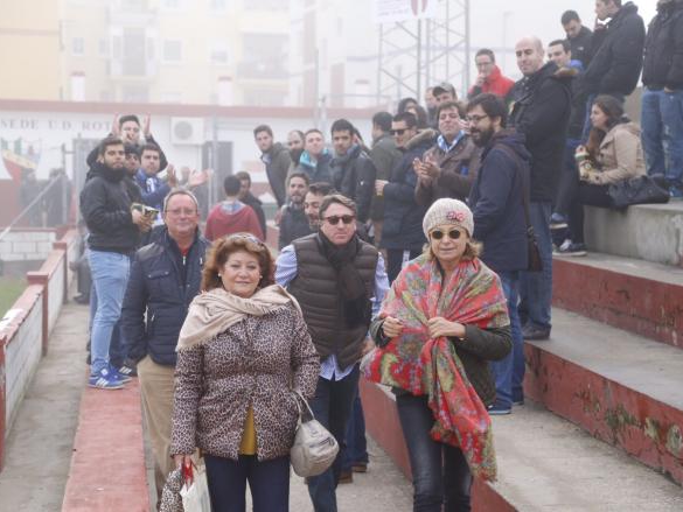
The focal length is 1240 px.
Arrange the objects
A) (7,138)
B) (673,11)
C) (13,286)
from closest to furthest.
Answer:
(673,11)
(13,286)
(7,138)

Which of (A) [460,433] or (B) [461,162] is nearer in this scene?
(A) [460,433]

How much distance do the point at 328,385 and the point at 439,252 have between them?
138cm

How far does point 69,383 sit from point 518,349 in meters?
5.67

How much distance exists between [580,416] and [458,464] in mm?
1832

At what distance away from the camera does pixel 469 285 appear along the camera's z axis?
5571 mm

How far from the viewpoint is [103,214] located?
9.67m

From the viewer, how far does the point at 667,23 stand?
34.2ft

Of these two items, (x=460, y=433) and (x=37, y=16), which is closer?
(x=460, y=433)

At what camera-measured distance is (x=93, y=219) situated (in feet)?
31.7

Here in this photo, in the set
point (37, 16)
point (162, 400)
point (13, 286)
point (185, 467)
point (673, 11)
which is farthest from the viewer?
point (37, 16)

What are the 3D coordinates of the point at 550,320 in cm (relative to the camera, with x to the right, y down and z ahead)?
(148, 45, 876)

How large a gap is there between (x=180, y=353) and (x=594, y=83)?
23.5 feet

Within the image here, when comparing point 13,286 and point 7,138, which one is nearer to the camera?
point 13,286

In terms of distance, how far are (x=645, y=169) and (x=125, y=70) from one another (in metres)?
70.2

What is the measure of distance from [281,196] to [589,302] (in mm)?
5740

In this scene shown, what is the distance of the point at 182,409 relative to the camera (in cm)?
507

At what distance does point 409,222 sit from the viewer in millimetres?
9751

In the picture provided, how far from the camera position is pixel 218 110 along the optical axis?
35776 millimetres

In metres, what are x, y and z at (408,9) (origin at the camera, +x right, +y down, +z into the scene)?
(1.37, -5.09, 25.53)

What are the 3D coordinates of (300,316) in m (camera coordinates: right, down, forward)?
(-0.18, 0.26, 5.36)

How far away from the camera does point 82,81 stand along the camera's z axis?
49.7 m

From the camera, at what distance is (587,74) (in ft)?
36.7
